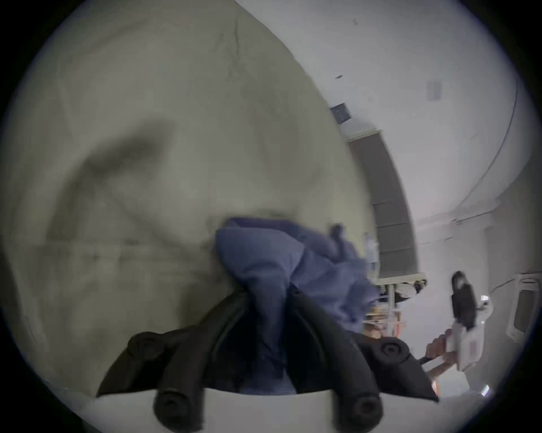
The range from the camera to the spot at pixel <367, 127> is 109 cm.
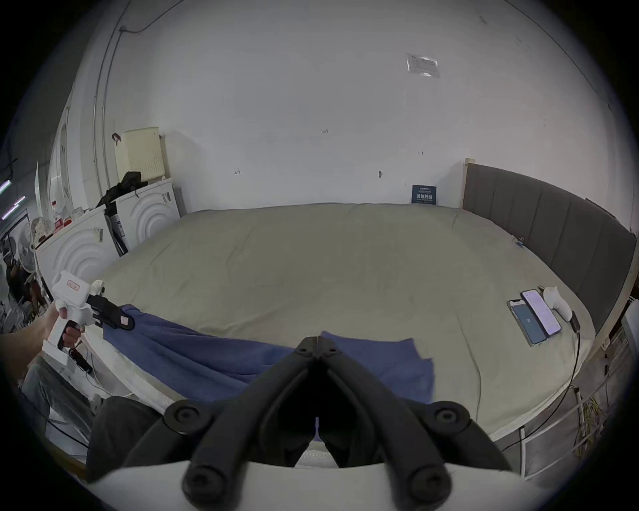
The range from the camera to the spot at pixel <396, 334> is 31 cm.
